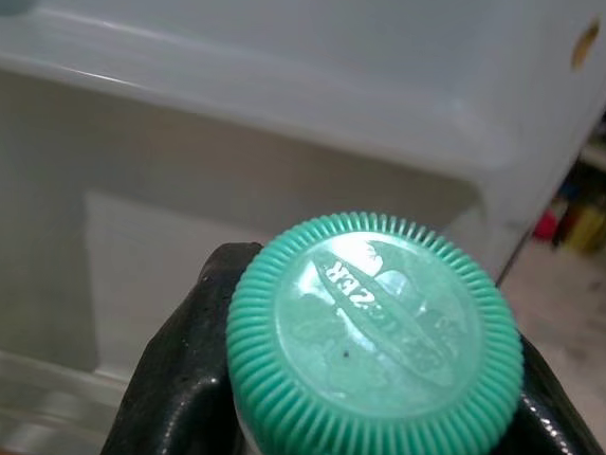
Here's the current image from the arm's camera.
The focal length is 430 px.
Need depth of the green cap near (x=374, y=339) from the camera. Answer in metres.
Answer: 0.059 m.
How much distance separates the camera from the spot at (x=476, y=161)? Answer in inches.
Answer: 7.1 in.
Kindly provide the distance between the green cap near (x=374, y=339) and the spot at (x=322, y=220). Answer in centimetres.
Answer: 2.0 cm.
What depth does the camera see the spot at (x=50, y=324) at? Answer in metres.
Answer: 0.357 m.
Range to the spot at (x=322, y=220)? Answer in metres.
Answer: 0.068 m.
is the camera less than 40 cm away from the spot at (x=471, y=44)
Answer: Yep.
